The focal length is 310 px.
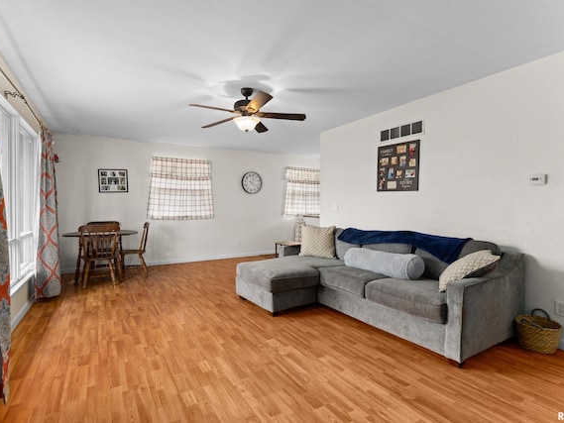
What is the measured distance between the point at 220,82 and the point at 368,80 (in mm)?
1425

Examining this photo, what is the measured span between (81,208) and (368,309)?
4.92 metres

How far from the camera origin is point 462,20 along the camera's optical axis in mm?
2031

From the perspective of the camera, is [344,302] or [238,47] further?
[344,302]

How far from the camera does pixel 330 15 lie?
1960 millimetres

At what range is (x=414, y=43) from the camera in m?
2.30

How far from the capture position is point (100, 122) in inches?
170

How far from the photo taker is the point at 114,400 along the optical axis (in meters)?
1.82

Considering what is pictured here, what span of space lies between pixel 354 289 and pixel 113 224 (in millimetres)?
3947

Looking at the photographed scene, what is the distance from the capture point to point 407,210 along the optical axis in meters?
3.73

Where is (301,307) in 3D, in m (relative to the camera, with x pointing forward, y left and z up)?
(3.49, -0.22, -1.09)

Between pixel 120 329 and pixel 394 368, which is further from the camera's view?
pixel 120 329

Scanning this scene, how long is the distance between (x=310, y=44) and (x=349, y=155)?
240cm

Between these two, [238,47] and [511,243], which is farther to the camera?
[511,243]

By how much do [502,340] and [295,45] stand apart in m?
2.87

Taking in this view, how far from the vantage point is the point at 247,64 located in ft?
8.55

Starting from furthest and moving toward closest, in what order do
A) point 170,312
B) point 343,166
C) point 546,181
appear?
1. point 343,166
2. point 170,312
3. point 546,181

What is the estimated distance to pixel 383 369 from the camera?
2.23m

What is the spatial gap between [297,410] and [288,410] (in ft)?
0.17

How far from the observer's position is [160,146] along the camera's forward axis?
18.9 feet

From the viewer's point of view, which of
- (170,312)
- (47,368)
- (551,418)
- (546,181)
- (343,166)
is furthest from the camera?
(343,166)

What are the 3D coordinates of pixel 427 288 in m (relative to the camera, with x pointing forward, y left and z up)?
(2.57, -1.20, -0.64)

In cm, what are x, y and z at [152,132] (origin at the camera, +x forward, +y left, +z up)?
(492, 211, 129)
